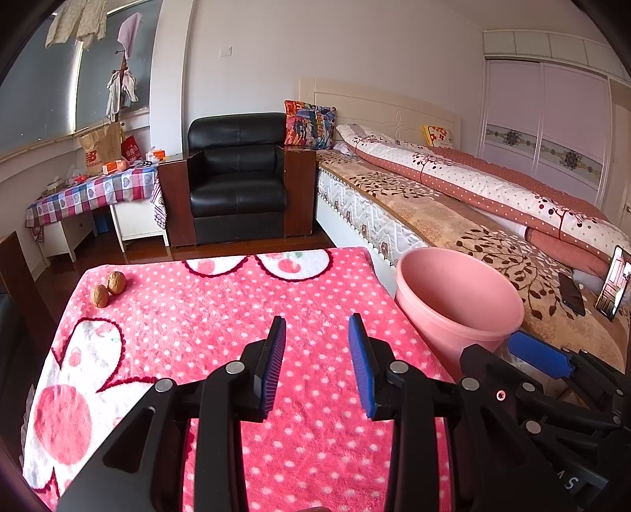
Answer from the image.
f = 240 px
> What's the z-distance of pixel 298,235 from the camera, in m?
1.51 m
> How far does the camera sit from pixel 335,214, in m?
1.21 m
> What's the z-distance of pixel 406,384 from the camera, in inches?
3 in
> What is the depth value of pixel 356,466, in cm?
14 cm
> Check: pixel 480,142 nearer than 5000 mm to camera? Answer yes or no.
Yes
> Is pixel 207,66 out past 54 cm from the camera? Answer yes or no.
Yes
